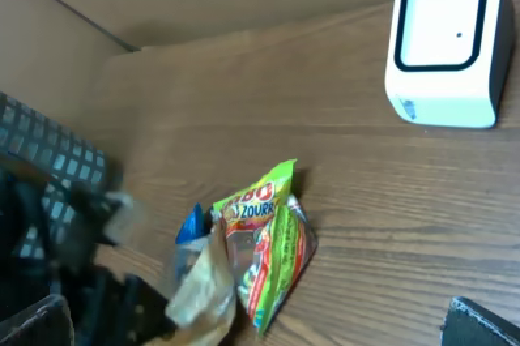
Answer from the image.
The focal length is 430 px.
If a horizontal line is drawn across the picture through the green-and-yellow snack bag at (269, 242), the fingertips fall below it.
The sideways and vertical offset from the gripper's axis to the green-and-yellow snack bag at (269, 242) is 0.5 in right and 6.8 in down.
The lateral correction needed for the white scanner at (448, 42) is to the right.
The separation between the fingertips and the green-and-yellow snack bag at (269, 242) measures 12.8 in.
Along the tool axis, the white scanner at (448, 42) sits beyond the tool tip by 11.2 in.
